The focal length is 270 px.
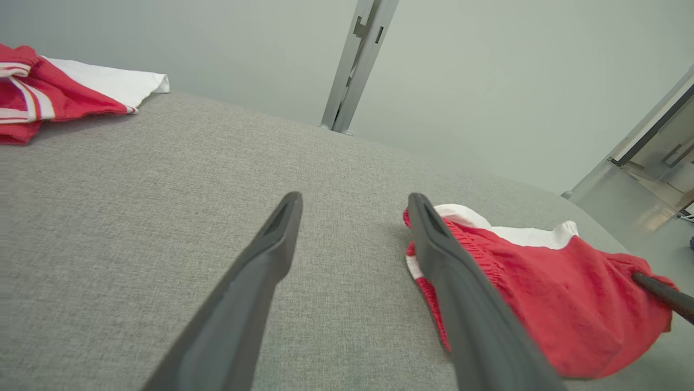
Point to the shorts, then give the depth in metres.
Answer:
(541, 288), 0.213 metres

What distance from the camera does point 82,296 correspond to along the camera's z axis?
0.137 metres

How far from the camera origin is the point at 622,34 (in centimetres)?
63.8

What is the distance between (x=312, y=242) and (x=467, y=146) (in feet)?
2.415

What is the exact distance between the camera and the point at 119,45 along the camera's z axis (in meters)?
0.519

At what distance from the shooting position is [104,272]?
0.149 meters

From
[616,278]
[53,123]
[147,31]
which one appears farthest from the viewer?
[147,31]

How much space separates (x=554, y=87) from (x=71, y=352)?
0.997 m

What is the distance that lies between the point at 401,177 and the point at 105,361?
31.3 cm

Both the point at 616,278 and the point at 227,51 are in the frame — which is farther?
the point at 227,51

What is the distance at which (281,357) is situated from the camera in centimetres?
15.0

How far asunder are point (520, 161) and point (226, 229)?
964 mm

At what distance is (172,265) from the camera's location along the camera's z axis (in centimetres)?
16.6

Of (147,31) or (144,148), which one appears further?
(147,31)

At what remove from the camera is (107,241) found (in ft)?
0.531

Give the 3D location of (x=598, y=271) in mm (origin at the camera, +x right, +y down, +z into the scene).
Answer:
(258, 86, 259)

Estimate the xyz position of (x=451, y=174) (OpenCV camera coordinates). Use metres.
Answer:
(0.168, -0.021, 0.422)

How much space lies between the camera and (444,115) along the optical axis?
2.402 feet
